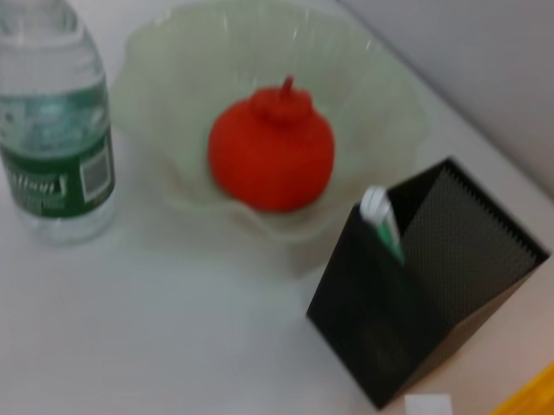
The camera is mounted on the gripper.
**Estimate depth: pixel (23, 258).**
About 357 millimeters.

**how far apart pixel (23, 258) and pixel (343, 155)**
About 230 millimeters.

**How far away from the viewer does pixel (401, 294) sit?**
About 270 millimeters.

**Need to know the nearer one: pixel (241, 301) or pixel (343, 155).**
Pixel (241, 301).

**Pixel (187, 273) and pixel (202, 16): which of them is farther from the lens?**
Pixel (202, 16).

**Give me the range from the camera to pixel (551, 91).**
About 417 millimeters.

**From pixel (241, 301), how far is pixel (551, 91)?**
About 269 millimeters.

**How far is pixel (401, 294) from pixel (187, 273)?**
About 152 millimeters.

